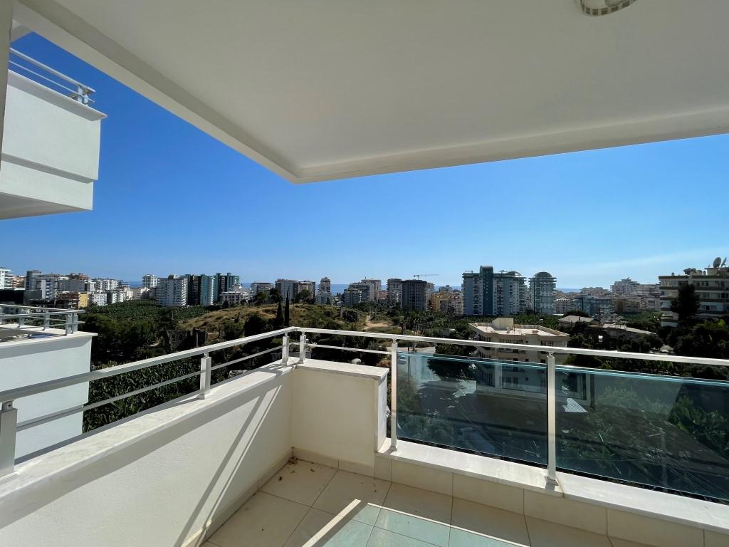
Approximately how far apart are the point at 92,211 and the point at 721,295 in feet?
42.6

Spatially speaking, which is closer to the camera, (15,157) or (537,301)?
(15,157)

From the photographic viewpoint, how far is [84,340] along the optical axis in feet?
15.3

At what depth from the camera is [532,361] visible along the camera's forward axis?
6.00 ft

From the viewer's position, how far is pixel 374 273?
1619 centimetres

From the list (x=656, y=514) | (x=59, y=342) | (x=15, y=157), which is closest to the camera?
(x=656, y=514)

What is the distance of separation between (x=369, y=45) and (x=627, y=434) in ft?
7.93

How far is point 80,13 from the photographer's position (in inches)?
42.5

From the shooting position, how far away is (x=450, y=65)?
1.28 m

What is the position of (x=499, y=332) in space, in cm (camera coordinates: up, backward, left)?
(-102, -503, -231)

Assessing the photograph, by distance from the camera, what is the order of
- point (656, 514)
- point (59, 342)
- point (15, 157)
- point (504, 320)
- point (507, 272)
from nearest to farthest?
point (656, 514)
point (15, 157)
point (59, 342)
point (504, 320)
point (507, 272)

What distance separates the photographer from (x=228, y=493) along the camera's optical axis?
1597 millimetres

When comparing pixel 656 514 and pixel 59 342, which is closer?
pixel 656 514

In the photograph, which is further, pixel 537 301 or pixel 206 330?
pixel 206 330

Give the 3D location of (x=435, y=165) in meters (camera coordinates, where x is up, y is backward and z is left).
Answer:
(0.78, -2.12, -0.51)

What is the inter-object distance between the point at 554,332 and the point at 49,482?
7519mm

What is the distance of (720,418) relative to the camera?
1.55 m

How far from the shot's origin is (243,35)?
116cm

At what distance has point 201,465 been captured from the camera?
4.71ft

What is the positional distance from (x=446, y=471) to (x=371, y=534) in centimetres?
57

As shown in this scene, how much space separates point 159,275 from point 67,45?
15.7 m

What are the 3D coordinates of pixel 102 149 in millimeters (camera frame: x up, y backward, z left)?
(1779, -4230, 3779)

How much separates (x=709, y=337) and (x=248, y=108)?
1014 centimetres
